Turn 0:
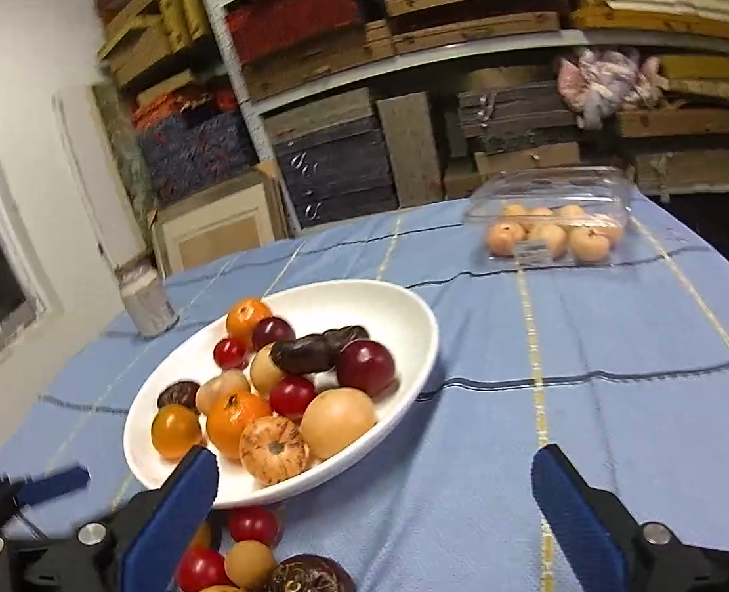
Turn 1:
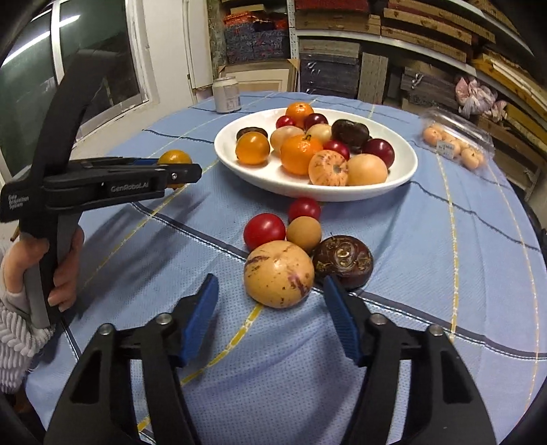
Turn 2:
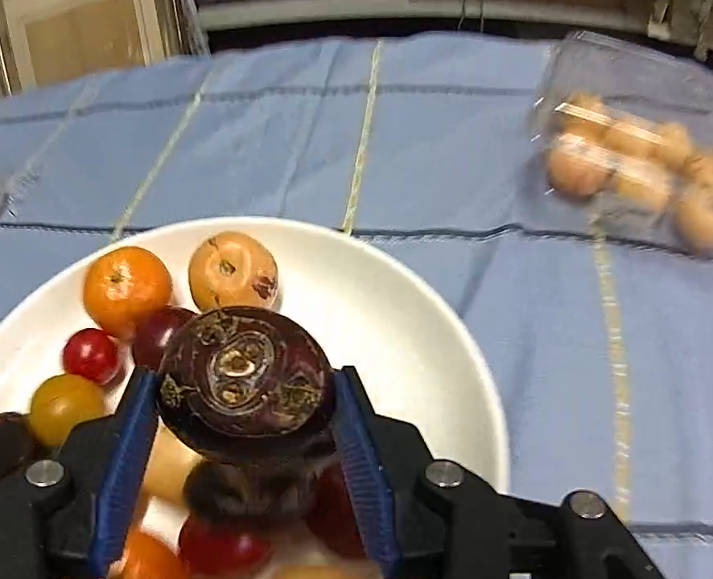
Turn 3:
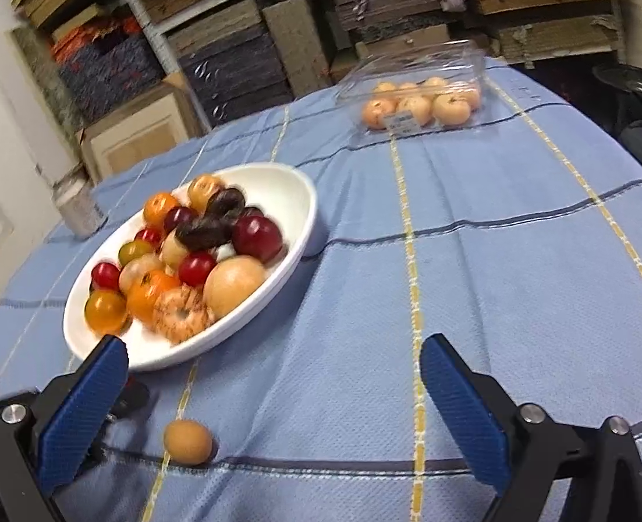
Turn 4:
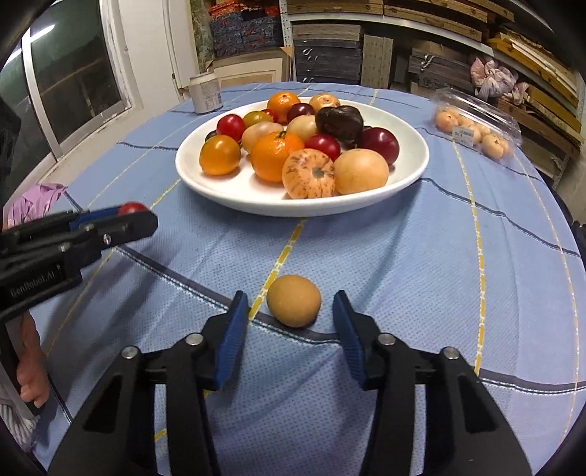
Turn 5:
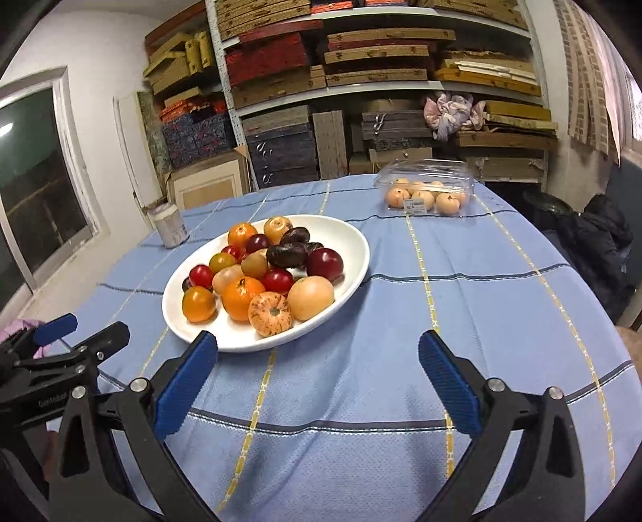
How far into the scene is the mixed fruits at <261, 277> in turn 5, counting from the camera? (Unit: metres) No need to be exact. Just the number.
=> 0.27
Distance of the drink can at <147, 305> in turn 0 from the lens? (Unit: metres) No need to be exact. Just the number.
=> 0.50
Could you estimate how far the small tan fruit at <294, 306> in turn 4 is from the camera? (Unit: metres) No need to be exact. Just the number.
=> 0.11
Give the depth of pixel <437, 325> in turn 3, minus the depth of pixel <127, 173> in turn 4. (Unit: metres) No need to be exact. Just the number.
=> -0.07
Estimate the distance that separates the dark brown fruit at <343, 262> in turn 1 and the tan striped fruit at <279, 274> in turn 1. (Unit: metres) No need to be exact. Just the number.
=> 0.05
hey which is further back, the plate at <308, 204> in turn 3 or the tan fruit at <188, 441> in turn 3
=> plate
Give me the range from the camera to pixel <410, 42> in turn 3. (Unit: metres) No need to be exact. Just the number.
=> 1.08
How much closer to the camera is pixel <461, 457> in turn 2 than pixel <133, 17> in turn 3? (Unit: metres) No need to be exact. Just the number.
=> 1.03
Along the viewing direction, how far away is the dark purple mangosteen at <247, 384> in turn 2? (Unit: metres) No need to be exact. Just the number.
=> 0.11
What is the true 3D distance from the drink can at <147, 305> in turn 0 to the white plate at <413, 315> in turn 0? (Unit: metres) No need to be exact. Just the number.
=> 0.38
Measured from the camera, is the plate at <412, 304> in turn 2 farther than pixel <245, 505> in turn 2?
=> yes
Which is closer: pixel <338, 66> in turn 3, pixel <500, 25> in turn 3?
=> pixel <500, 25> in turn 3
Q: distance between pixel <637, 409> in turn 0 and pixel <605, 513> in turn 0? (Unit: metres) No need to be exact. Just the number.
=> 0.17
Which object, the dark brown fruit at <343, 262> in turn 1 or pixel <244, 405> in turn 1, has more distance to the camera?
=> dark brown fruit at <343, 262> in turn 1
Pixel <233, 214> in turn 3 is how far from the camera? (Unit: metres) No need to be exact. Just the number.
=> 0.31
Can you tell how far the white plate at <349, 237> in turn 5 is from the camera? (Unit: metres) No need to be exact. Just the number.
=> 0.30
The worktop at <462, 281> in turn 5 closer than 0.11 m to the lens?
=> no
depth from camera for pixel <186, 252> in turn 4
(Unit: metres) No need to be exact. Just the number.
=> 0.16
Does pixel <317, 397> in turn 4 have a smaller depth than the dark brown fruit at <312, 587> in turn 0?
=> yes
